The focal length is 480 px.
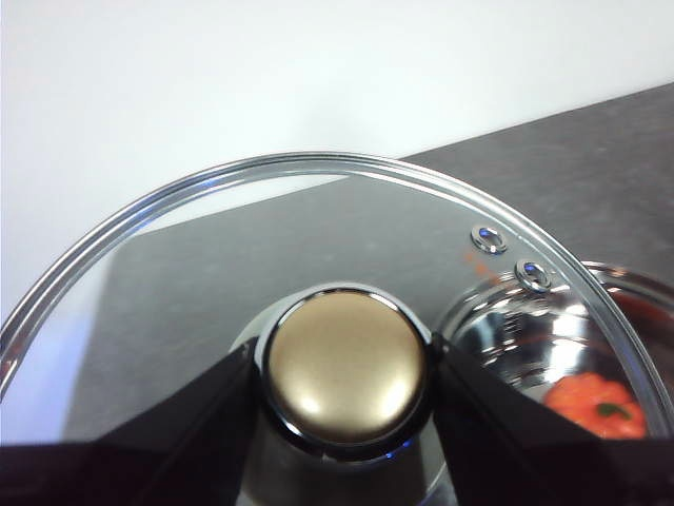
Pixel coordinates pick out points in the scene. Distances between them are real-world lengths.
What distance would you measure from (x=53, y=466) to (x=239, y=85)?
28.95 inches

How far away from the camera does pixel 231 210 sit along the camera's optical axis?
0.88m

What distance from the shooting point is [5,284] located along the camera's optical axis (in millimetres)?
867

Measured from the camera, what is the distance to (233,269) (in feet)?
2.45

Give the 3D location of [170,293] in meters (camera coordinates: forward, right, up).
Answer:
(0.741, -0.270, -0.062)

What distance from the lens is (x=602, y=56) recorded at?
30.85 inches

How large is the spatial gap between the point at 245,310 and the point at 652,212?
0.57 meters

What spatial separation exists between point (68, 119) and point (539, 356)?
708mm

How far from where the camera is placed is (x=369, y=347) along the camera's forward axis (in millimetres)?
109

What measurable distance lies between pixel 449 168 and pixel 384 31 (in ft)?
0.81

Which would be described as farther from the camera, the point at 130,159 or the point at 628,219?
the point at 130,159

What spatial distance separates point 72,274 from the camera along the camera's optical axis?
0.17m

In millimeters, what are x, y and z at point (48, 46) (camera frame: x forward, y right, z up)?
(641, -396, 277)

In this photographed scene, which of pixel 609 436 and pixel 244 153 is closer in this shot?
pixel 609 436

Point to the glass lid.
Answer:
(263, 241)

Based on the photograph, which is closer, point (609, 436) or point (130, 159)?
point (609, 436)

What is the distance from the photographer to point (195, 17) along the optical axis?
654 mm

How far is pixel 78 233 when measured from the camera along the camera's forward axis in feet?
2.74
